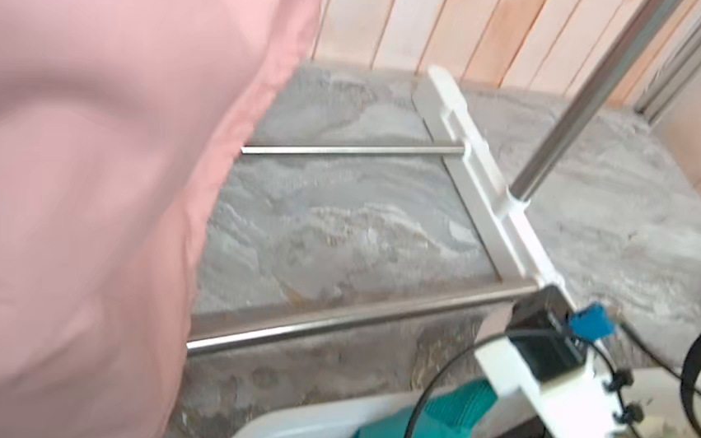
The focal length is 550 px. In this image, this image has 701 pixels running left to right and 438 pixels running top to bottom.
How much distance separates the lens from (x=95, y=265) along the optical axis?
138mm

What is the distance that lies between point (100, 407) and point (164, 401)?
5.5cm

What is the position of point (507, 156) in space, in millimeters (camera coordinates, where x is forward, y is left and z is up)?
(622, -182, 68)

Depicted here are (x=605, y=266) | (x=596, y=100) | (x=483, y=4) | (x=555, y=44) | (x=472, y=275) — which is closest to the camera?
(x=596, y=100)

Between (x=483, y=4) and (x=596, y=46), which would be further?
(x=596, y=46)

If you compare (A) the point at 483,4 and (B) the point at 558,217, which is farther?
(A) the point at 483,4

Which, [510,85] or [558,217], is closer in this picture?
[558,217]

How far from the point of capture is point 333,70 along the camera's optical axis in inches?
24.01

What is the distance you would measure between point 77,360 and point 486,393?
173 millimetres

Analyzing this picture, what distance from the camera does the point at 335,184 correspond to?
0.51m

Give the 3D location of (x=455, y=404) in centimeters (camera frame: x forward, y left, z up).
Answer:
(26.0, -5.0, -7.9)

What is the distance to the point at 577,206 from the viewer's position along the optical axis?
2.010 feet

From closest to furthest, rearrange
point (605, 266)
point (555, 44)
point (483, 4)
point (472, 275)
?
point (472, 275) → point (605, 266) → point (483, 4) → point (555, 44)

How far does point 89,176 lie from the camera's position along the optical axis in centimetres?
12.2

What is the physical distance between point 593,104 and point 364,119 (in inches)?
9.30

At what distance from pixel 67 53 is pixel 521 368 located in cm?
21.0

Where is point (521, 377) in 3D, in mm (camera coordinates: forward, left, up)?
(244, -76, -64)

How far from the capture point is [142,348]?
22.2 cm

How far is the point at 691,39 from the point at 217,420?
79.6 cm

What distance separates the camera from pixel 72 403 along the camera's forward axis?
18.2 cm

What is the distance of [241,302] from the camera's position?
418 millimetres

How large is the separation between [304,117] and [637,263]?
38.9 cm

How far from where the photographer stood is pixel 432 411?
262mm
